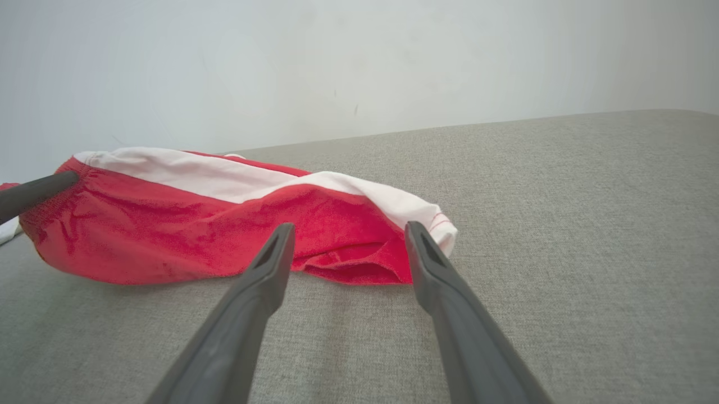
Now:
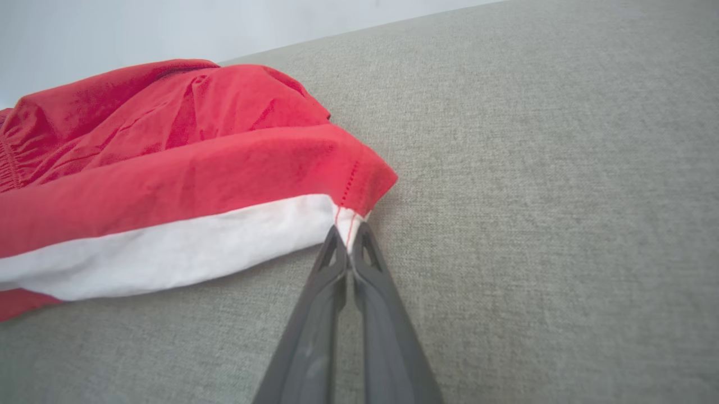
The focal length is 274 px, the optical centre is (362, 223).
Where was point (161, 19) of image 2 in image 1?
[162, 106]
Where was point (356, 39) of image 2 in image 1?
[335, 156]
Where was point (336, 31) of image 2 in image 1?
[320, 130]
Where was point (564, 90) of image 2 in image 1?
[491, 238]
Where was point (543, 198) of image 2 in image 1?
hidden
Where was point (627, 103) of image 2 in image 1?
[538, 254]
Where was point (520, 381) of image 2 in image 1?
out of view
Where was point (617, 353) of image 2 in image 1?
out of view
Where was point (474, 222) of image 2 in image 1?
[414, 364]
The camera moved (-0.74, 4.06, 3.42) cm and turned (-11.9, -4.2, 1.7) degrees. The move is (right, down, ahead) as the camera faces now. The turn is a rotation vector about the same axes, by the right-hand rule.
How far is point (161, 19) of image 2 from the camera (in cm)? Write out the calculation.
In image 1: (162, 106)
Lens distortion: too large to triangulate
Depth by eye ≈ 50.4 cm
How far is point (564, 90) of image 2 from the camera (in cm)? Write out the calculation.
In image 1: (491, 238)
Lens distortion: small
With the camera's turn undone = (491, 238) rotated by (11.9, 4.2, -1.7) degrees = (518, 176)
Shift in y = 176 - 90 = 86 px
Pixels from centre = 176 - 223 = -47 px
Depth = (focal length × move down - pixels from centre × move ahead) / shift = (274 × 4.06 - (-47) × 3.42) / 86 = (1112.44 - (-160.74)) / 86 = 1273.18 / 86 = 14.8 cm
